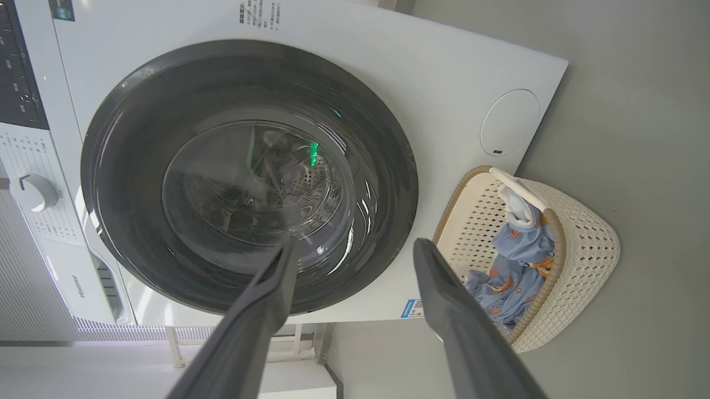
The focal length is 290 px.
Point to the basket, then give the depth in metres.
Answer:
[589, 247], 0.329 metres

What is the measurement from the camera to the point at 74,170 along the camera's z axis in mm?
375

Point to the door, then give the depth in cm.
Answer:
[118,181], 36.9 cm

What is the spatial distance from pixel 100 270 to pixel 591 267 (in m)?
0.697

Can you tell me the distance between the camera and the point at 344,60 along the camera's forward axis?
364 mm

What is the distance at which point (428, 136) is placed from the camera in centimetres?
44.1

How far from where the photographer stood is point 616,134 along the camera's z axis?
377 mm

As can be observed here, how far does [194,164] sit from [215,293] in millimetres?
227

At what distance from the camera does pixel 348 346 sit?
143.2 cm

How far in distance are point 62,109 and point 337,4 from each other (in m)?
0.359

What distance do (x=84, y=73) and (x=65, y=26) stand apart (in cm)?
5.1

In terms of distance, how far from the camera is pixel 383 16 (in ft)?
1.136

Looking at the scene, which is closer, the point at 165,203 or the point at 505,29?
the point at 165,203

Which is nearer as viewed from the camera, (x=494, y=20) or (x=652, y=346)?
(x=652, y=346)

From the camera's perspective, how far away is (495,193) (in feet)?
1.605

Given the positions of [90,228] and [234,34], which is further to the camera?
[90,228]

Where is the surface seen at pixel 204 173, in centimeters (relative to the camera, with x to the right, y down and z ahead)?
(-23.1, -4.0, 43.9)

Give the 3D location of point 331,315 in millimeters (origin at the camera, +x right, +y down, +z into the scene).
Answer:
(-48, 242, 610)

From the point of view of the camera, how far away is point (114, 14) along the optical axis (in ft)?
0.965
